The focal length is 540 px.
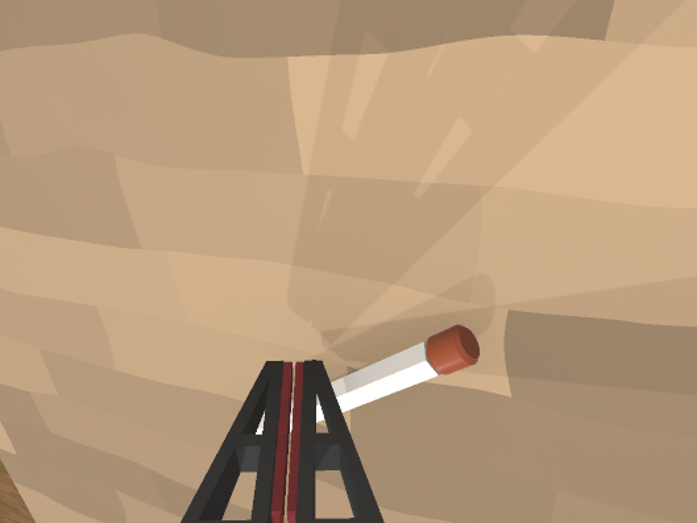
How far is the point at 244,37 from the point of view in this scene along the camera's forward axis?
10.1 centimetres

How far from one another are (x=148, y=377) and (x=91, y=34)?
0.341 ft

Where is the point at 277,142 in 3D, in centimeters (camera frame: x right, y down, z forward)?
(-1.5, -2.5, 11.0)

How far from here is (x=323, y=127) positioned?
0.343 feet

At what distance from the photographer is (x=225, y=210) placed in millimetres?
124

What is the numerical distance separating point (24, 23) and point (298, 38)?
0.224ft

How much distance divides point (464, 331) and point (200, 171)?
2.66 inches

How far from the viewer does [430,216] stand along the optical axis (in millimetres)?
106

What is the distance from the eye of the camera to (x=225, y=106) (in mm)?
110

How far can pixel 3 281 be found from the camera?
174mm

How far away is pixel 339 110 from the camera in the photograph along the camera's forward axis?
0.101 metres

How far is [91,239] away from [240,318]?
1.89 inches

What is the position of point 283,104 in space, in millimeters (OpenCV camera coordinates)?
(-13, -31, 105)

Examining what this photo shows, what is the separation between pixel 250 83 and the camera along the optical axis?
0.105 m

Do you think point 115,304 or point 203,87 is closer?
point 203,87

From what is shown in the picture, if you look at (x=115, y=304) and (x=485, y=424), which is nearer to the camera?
(x=485, y=424)

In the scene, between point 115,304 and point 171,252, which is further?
point 115,304

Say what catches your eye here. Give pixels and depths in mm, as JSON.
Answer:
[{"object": "pencil", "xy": [403, 369], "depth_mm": 118}]
